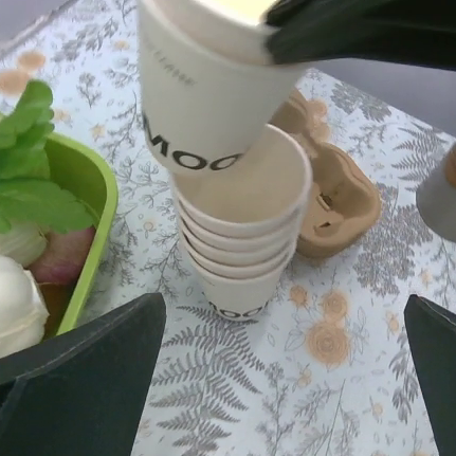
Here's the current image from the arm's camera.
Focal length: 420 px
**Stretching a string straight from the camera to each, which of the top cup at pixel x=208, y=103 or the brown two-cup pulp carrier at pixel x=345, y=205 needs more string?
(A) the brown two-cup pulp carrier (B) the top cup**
A

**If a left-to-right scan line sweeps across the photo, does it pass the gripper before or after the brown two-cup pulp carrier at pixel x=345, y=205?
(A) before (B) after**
A

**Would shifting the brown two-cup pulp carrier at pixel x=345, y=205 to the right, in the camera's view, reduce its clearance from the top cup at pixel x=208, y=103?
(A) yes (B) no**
B

